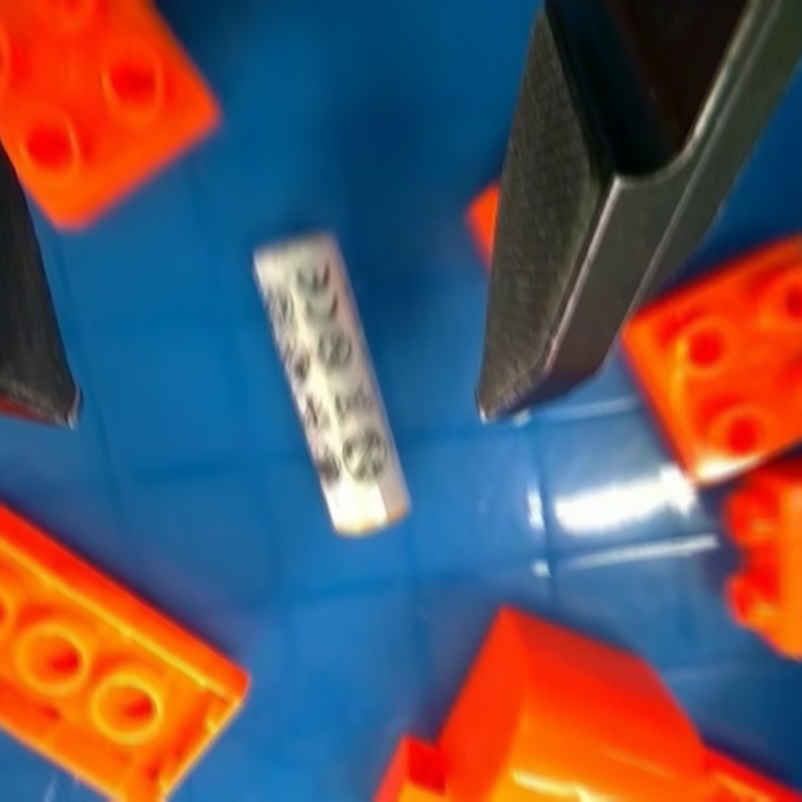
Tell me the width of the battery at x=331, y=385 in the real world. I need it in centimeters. 1.4
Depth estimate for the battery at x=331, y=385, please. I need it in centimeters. 11.8
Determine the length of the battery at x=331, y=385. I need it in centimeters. 4.9
